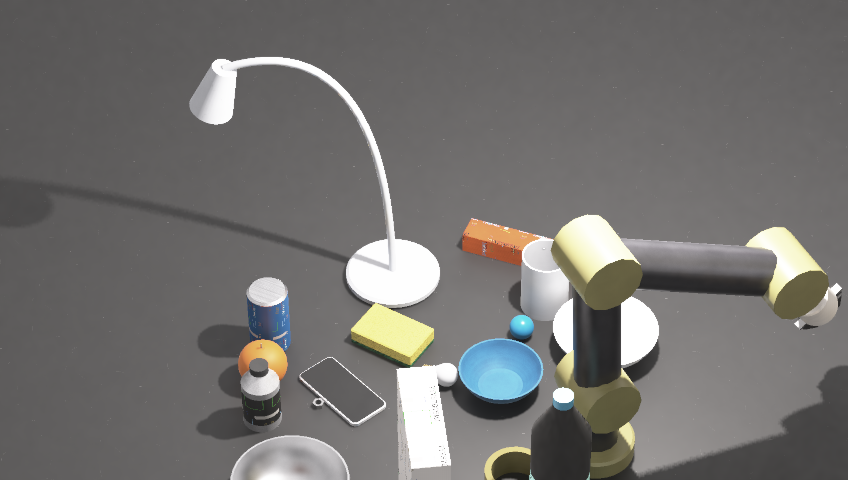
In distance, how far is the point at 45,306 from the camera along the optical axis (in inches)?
163.31

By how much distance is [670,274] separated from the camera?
363.2cm

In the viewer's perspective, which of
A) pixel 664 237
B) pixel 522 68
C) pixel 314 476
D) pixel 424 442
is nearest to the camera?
pixel 424 442

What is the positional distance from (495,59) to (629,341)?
2.488ft

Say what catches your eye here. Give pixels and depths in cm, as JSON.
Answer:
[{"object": "mug", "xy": [542, 282], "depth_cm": 405.7}, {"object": "bottle", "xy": [561, 441], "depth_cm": 358.7}]

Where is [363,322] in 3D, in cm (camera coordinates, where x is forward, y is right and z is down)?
(407.6, -9.8, 13.4)

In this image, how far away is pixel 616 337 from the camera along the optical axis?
12.136ft

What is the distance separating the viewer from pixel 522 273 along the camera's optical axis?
4083mm

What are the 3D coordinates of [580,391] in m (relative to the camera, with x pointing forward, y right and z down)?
(3.774, 0.236, 0.228)

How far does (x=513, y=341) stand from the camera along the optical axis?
13.208ft

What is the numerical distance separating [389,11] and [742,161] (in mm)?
758

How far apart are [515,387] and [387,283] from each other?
306mm

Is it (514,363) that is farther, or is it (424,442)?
(514,363)

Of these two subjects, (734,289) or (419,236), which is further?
(419,236)

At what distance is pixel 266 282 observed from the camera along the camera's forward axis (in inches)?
157.94

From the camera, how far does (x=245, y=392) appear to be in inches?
153.22

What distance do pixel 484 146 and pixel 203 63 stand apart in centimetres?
56.4

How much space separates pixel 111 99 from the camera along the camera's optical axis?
178.49 inches
